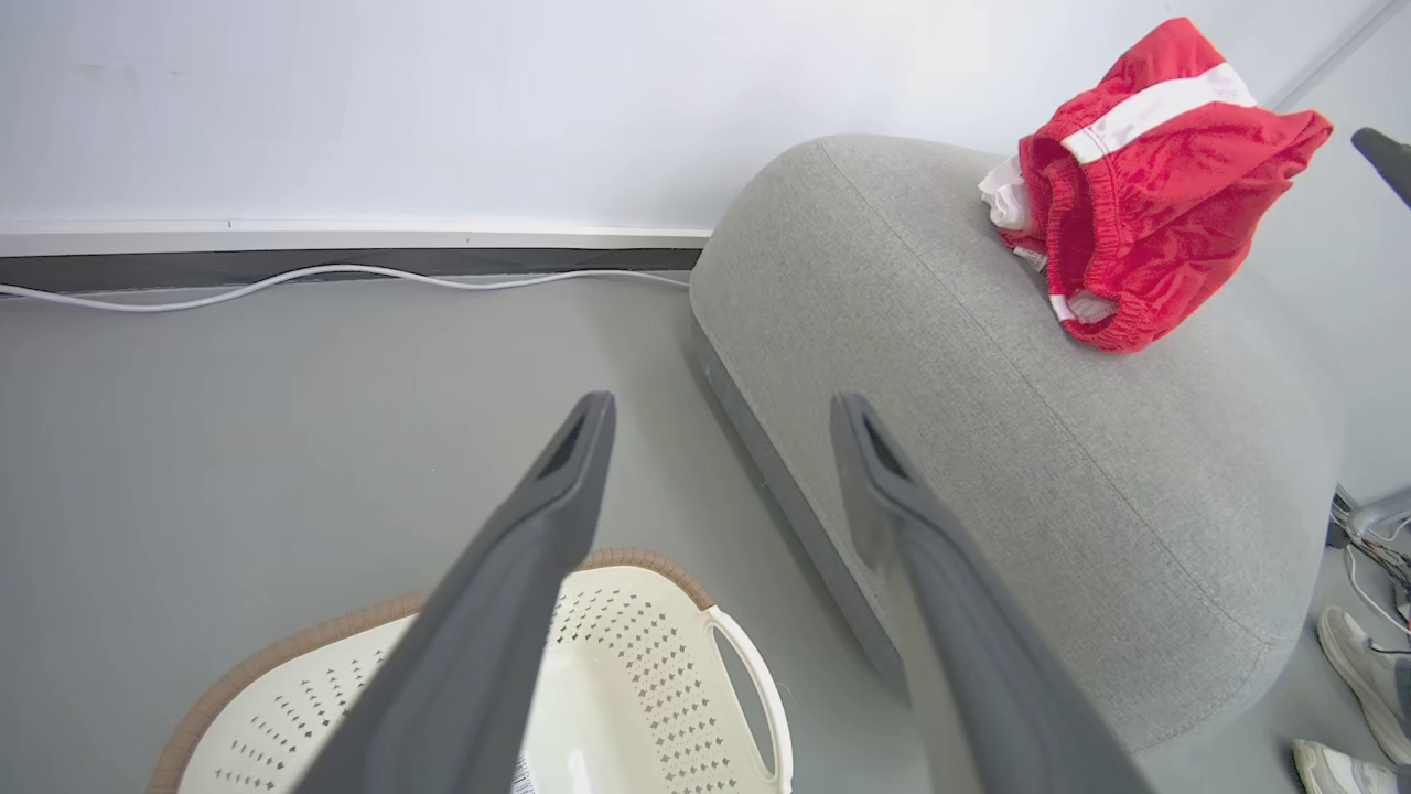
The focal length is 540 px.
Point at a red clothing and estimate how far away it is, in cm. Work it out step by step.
Location: (1145, 188)
Endpoints: (1080, 94), (1236, 269)
Span in pixels = sqrt((1236 - 1080)^2 + (269 - 94)^2) = 234 px
True span: about 15.1 cm
Depth = focal length * true span / span in pixels = 540 * 15.1 / 234 = 34.8 cm
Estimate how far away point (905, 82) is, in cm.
61.7
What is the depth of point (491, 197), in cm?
51.0
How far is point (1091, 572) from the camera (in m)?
0.295
